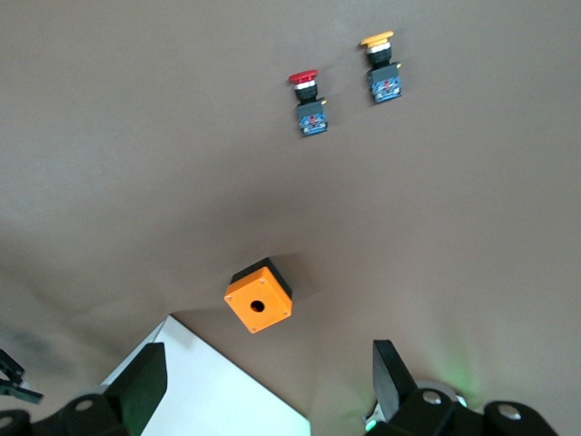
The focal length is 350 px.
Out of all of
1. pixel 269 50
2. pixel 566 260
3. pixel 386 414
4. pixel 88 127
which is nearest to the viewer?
pixel 386 414

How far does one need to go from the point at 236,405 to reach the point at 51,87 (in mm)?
553

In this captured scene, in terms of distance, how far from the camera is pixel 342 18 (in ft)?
1.419

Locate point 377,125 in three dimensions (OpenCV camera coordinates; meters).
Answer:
(0.115, -0.128, 0.478)

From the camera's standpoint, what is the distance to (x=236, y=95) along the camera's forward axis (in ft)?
1.550

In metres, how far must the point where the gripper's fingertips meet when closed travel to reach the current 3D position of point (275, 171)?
0.369

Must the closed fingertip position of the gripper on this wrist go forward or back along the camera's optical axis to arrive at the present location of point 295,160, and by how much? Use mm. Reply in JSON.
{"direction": "forward", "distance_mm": 338}

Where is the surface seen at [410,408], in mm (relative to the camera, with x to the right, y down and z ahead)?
(34, 55, 101)

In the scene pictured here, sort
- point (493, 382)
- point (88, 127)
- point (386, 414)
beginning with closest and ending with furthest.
point (386, 414), point (88, 127), point (493, 382)

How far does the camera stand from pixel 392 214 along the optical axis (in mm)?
525

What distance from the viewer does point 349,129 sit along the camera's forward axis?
0.482 metres

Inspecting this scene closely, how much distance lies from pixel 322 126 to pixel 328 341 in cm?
37.4

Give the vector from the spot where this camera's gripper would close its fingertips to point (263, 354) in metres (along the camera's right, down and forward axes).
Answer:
(-0.041, 0.185, 0.471)

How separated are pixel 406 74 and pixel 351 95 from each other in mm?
74

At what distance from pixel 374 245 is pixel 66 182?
1.579 ft

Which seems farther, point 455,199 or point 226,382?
point 226,382

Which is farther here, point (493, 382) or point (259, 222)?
point (493, 382)

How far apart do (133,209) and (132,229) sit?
0.035m

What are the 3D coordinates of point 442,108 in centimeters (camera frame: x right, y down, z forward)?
(20.0, -14.8, 46.6)

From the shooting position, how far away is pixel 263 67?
1.501ft

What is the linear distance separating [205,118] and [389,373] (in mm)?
440

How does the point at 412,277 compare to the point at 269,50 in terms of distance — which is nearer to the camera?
the point at 269,50

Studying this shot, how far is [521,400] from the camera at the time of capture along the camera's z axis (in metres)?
0.647

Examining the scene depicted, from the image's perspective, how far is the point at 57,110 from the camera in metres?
0.491

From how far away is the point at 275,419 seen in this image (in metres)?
0.622

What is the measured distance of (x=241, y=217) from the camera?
0.538m

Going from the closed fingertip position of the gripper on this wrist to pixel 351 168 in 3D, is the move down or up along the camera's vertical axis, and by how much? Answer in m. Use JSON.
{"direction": "up", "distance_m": 0.132}
